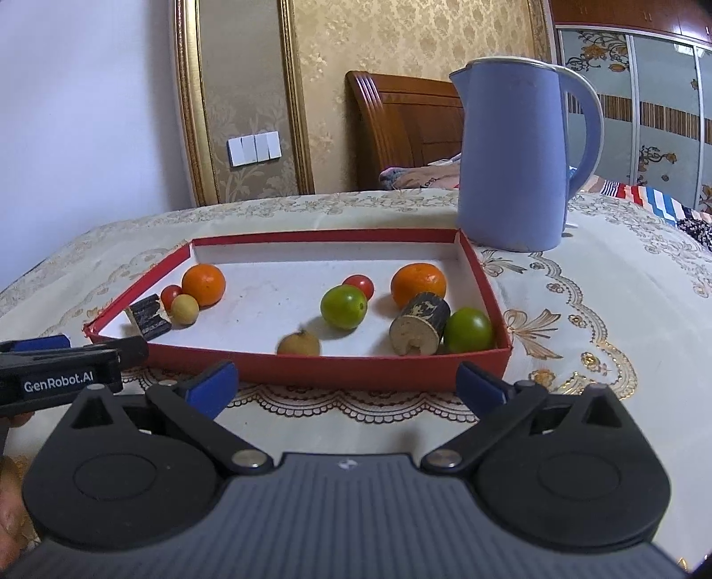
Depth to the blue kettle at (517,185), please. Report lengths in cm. 33.5
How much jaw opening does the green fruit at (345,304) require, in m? 0.034
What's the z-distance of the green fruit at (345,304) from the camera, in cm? 23.9
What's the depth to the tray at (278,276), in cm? 34.4
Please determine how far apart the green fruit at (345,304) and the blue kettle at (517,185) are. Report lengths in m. 0.254
